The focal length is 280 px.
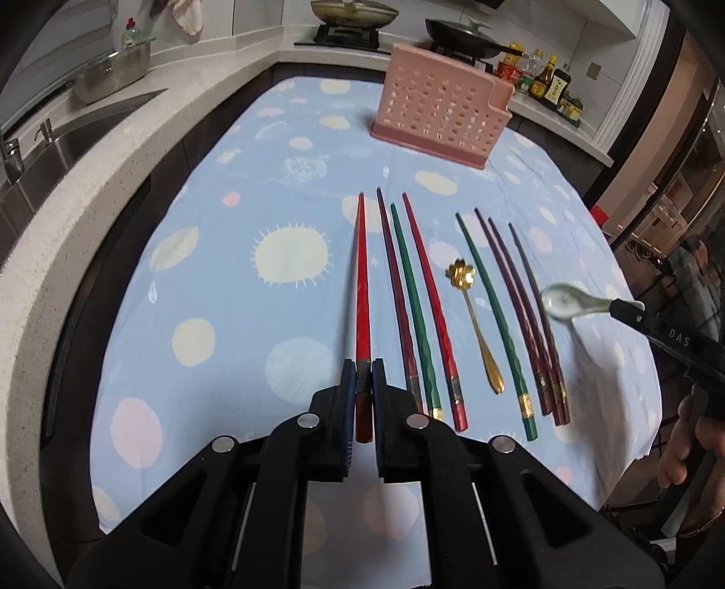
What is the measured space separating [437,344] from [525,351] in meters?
0.089

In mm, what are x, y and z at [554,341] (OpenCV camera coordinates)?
(185, 46, 221)

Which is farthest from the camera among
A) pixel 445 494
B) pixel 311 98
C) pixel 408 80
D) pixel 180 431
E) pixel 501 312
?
pixel 311 98

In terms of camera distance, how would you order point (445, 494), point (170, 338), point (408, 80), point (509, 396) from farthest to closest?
point (408, 80) → point (509, 396) → point (170, 338) → point (445, 494)

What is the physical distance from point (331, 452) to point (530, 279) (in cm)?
27.6

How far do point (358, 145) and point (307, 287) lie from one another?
0.757ft

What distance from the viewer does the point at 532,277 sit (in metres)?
0.263

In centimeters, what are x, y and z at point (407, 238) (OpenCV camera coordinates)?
(4.1, -5.2, 25.3)

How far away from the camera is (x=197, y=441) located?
0.131 m

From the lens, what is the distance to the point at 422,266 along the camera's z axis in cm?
23.7

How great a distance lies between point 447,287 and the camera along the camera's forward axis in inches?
9.10

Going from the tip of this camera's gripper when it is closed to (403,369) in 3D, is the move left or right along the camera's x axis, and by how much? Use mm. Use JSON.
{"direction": "right", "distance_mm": 28}

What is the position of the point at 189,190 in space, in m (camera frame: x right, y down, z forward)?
(-0.182, -0.109, 0.237)

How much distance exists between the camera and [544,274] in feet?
0.888

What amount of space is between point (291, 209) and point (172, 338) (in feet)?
0.503

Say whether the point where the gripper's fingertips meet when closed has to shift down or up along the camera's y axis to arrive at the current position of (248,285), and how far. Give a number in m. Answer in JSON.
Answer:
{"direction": "up", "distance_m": 0.041}

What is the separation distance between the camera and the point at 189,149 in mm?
314

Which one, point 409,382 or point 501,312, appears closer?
point 409,382

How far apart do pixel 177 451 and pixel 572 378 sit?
0.326 m

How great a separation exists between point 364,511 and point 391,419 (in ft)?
0.327

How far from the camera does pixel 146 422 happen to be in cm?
12.6

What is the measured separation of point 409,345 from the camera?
19.4 cm

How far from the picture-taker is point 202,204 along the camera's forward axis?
0.748 ft

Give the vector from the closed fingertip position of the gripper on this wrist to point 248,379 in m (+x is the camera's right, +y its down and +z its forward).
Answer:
(-0.072, 0.020, 0.030)

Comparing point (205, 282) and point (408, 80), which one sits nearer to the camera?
point (205, 282)

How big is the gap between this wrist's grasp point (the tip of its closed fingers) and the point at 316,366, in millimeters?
55

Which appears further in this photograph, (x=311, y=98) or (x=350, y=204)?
(x=311, y=98)
